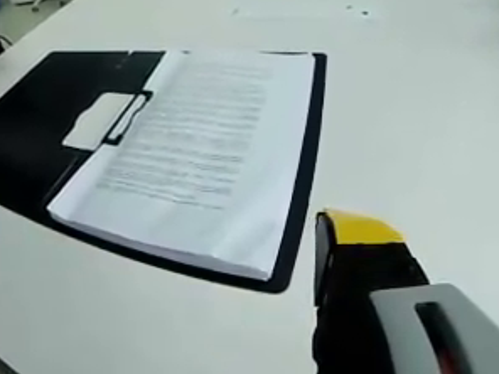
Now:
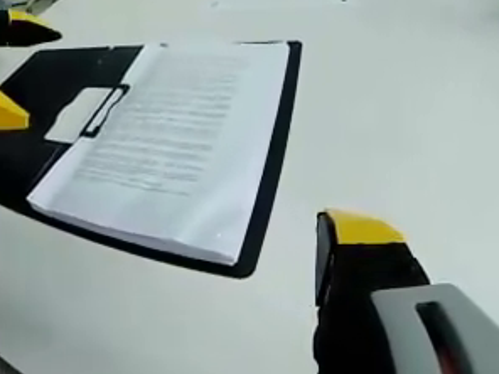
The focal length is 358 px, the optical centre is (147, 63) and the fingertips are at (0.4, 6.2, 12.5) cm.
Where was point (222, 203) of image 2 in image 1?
[255, 217]
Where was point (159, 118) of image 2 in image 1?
[185, 128]
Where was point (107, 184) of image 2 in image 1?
[133, 195]
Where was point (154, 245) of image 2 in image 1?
[184, 259]
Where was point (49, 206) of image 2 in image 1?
[71, 216]
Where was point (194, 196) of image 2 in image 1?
[228, 210]
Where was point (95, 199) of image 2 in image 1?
[121, 211]
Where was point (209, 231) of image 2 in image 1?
[244, 246]
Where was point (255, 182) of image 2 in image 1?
[287, 196]
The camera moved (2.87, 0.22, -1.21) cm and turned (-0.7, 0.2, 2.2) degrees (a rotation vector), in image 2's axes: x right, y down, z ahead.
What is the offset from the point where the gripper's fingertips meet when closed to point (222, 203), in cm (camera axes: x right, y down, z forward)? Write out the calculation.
Same point in image 1: (255, 217)
Lens distortion: too large to triangulate
Depth ≈ 27.0 cm
Right of the camera ≈ 6.1 cm
Down from the camera ≈ 11.3 cm
From the fingertips = (right, down, depth) - fingertips = (6.1, 11.3, 27.0) - (0.4, 6.2, 12.5) = (5.7, 5.1, 14.5) cm
Between the fingers? no
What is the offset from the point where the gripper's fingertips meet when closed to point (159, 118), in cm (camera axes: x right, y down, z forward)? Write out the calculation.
Same point in image 1: (185, 128)
Lens distortion: small
Corrected for the turn = (185, 128) rotated by (0.7, -0.2, -2.2) degrees = (186, 122)
Disparity in x = 186 - 159 = 27 px
Pixels from centre = 186 - 147 = 39 px
Depth = (focal length · move right - pixels from centre · move ahead) / disparity = (358 · 2.87 - 39 · (-1.21)) / 27 = (1027.46 - (-47.19)) / 27 = 1074.65 / 27 = 39.8 cm
Right of the camera = (x - centre x) · depth / focal length = (159 - 147) · 39.8 / 358 = 1.3 cm
Down from the camera = (y - centre y) · depth / focal length = (118 - 63) · 39.8 / 358 = 6.1 cm
From the fingertips = (right, down, depth) - fingertips = (1.3, 6.1, 39.8) - (0.4, 6.2, 12.5) = (0.9, -0.1, 27.3) cm
Between the fingers? no
